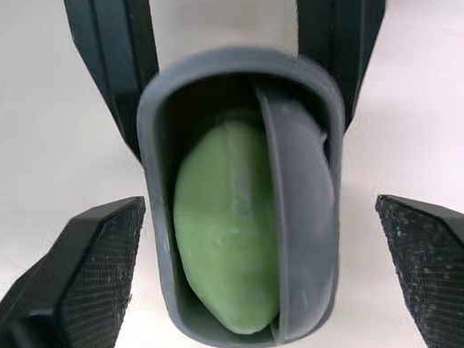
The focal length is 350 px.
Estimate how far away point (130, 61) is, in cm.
8.1
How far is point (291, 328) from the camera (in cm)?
7.6
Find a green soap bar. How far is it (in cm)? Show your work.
Location: (227, 227)
Opposite edges: (215, 126), (236, 333)
Apparent span = sqrt((236 - 215)**2 + (333 - 126)**2) = 208 px
Physical span ~ 4.8 cm
Depth = focal length * physical span / apparent span = 350 * 4.8 / 208 = 8.1 cm
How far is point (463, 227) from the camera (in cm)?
7.1
